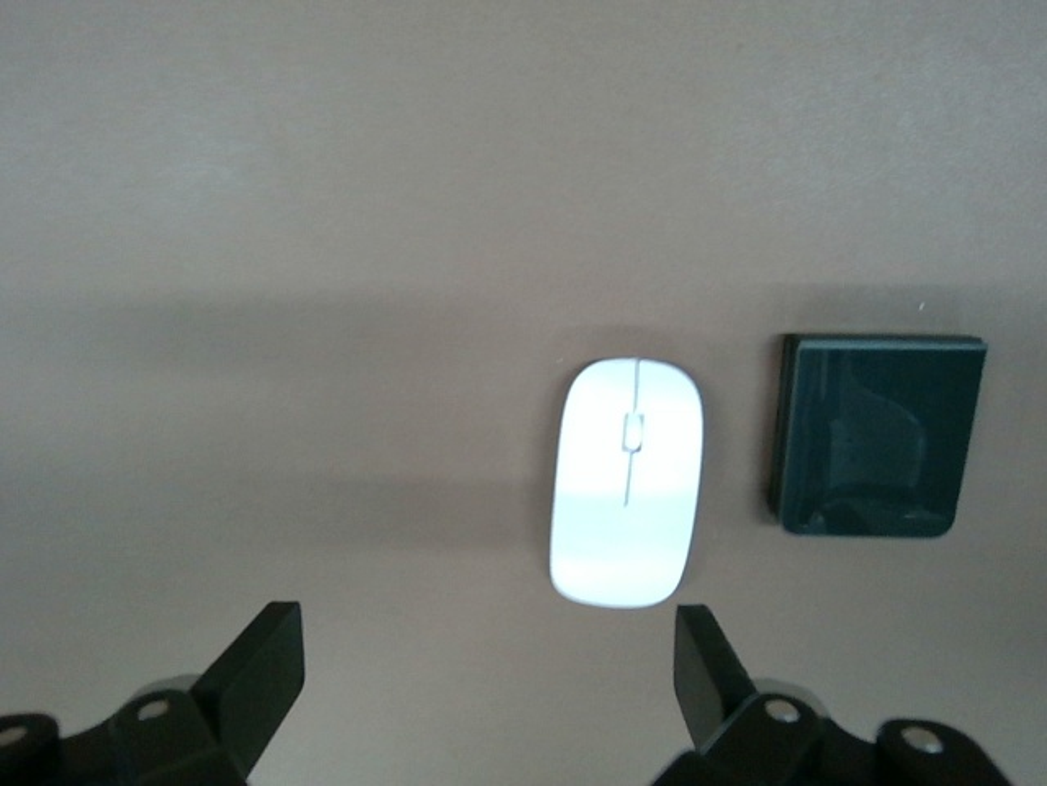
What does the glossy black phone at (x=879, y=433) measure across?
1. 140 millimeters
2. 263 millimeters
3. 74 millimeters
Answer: 3
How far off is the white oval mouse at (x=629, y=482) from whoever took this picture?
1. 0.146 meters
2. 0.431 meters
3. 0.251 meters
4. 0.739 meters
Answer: 3
